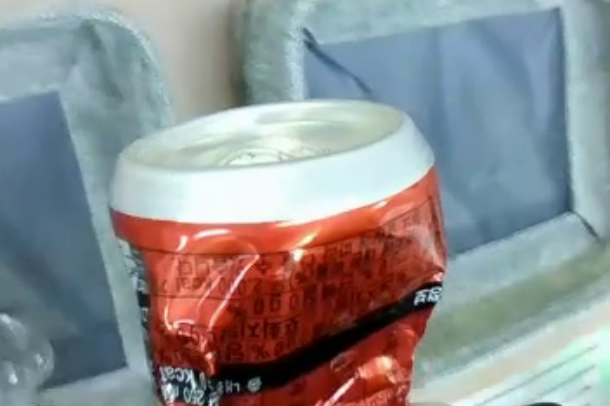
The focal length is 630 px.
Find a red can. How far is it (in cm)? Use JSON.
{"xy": [279, 281], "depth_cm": 9.6}
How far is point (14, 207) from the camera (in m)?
0.31
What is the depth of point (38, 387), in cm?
33.2
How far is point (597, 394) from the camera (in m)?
0.73
